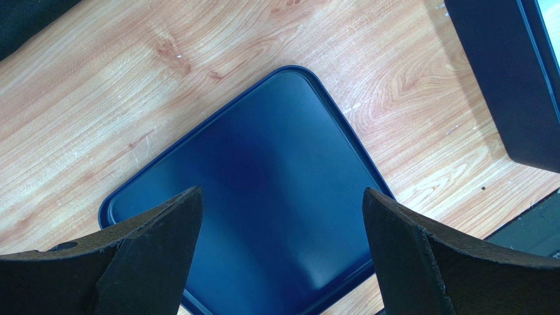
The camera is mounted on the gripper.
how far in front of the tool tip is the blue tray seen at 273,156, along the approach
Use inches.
Estimated 2.3 in.

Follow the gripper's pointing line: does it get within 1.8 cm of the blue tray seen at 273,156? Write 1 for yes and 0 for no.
0

